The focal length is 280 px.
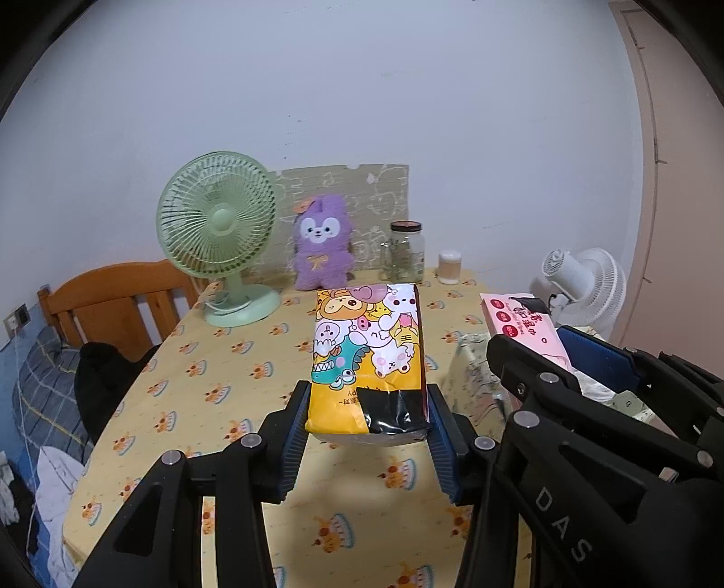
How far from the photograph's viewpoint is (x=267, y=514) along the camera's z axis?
19.9 cm

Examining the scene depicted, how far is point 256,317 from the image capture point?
0.521 metres

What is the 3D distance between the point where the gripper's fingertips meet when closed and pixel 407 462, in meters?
0.171

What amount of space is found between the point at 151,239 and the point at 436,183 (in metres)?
0.809

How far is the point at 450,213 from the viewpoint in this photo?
27.12 inches

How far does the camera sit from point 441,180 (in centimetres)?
64.4

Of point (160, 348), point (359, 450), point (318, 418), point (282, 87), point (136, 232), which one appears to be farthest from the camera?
point (136, 232)

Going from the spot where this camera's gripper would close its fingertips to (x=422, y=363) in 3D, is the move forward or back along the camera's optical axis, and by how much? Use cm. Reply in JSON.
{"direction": "back", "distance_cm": 1.9}

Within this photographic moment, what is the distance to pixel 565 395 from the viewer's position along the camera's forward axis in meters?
0.064

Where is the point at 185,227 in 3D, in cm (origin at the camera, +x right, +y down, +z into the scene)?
(-28.4, -14.1, 35.7)

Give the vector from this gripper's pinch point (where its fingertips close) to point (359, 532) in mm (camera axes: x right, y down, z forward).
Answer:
(-4, 151, 57)

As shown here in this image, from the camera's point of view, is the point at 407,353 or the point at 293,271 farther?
the point at 293,271

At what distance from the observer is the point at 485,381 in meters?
0.209

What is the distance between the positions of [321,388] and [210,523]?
22.4cm

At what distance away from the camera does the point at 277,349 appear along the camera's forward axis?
0.435m

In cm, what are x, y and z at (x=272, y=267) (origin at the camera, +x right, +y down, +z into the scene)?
(-24.8, -13.2, 70.9)

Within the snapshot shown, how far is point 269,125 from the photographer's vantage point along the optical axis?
53.0 cm

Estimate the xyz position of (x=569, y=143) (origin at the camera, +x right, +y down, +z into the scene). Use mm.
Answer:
(660, -561, 584)

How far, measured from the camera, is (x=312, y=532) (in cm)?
18.6

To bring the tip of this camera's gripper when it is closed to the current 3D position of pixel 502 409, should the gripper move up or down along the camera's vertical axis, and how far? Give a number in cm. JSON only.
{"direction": "down", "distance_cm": 3.4}

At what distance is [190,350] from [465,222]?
72.5cm

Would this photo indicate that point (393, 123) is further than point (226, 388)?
Yes

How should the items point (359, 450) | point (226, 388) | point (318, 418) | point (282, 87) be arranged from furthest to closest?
point (282, 87) > point (226, 388) > point (359, 450) > point (318, 418)

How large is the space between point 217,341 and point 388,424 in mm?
453

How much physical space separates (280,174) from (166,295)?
1.575 feet

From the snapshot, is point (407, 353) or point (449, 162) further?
point (449, 162)
